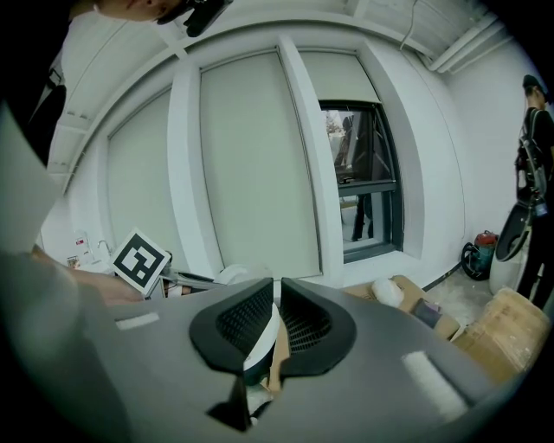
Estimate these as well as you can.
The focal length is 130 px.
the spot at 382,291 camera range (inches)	18.1
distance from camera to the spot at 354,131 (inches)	40.8
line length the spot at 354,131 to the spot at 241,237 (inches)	57.5
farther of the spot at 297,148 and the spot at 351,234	spot at 351,234
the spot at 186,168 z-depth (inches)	30.5
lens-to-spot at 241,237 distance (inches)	38.1
